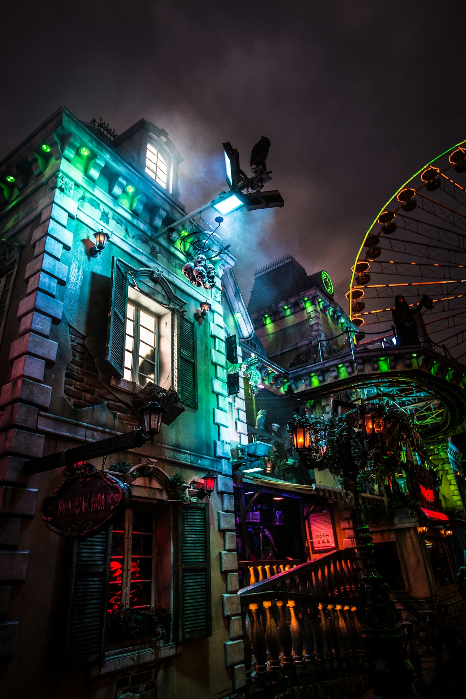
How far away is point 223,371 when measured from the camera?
10.2m

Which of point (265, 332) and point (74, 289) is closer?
point (74, 289)

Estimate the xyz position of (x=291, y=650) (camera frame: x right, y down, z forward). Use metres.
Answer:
(1.21, 6.18, 8.20)

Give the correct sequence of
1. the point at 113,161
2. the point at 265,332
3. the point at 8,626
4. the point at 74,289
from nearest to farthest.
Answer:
the point at 8,626 < the point at 74,289 < the point at 113,161 < the point at 265,332

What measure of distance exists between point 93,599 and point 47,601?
2.07 feet

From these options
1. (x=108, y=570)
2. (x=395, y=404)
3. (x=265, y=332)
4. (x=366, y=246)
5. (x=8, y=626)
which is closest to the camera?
(x=8, y=626)

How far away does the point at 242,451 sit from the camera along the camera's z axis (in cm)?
1060

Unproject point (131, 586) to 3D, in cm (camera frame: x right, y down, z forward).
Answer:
(-168, 389, 657)

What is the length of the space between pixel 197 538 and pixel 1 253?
6771mm

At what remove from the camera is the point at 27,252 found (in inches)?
293

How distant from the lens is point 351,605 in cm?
1011

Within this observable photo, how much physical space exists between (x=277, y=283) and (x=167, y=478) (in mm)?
20400

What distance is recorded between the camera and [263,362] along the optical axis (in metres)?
15.5

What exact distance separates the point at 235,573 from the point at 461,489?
2790cm

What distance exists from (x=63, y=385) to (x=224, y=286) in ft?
26.4

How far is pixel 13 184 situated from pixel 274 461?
11255 millimetres

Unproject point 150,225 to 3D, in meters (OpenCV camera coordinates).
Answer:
(-2.02, -3.04, 9.77)

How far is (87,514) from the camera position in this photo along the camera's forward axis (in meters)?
4.65

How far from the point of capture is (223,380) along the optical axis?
1005 cm

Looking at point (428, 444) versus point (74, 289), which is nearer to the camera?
point (74, 289)

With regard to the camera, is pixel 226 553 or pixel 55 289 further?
pixel 226 553

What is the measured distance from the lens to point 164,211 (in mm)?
9859

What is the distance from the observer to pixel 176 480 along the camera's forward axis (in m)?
7.41
